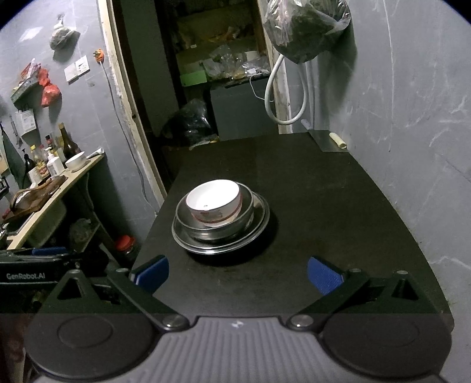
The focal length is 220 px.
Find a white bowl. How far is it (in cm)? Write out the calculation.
Position in the image: (213, 201)
Endpoints: (189, 210), (240, 193)
Size in the image = √((240 - 189)² + (210 - 193)²) = 54 px
True size ≈ 8.0 cm
Depth = focal length · true size / size in the image = 220 · 8.0 / 54 = 32.6 cm
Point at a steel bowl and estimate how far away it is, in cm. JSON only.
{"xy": [197, 230], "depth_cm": 30.5}
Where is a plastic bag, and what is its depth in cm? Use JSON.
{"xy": [301, 28], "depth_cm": 36.5}
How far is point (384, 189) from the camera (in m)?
0.379
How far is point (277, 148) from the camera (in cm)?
62.3
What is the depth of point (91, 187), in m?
1.123
